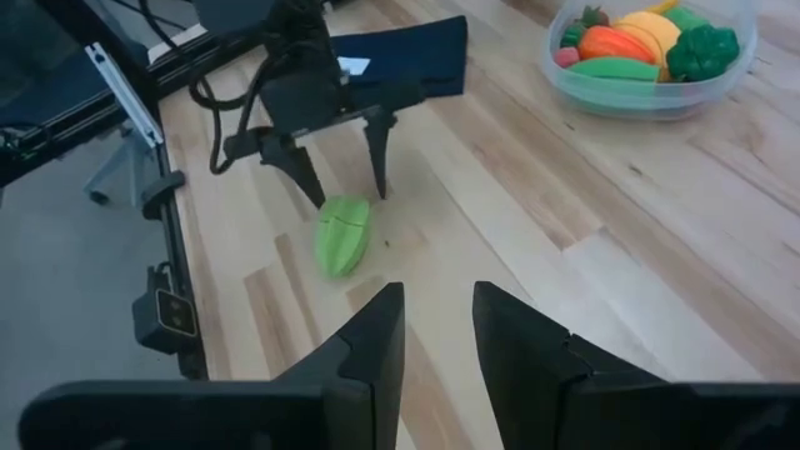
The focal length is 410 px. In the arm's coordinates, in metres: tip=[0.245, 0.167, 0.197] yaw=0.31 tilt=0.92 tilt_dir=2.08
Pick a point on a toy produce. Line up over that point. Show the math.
Toy produce: at (704, 51)
Where the gripper would land: (492, 405)
Gap right in the image ≈ 0.204 m
Gap up in the image ≈ 0.258 m
Image right, in the arm's axes = (cos(yaw), sin(yaw)) = (cos(0.31), sin(0.31)) = (0.952, 0.305)
Image up, in the arm's axes = (-sin(yaw), cos(yaw)) = (-0.305, 0.952)
Move = gap right · image right + gap up · image up = 0.204 · (0.952, 0.305) + 0.258 · (-0.305, 0.952) = (0.116, 0.308) m
Target = tip + move = (0.245, 0.167) + (0.116, 0.308) = (0.361, 0.475) m
Distance to move = √(0.116² + 0.308²) = 0.329 m
Already lined up (within 0.02 m)? 0.329 ≥ 0.02, so no
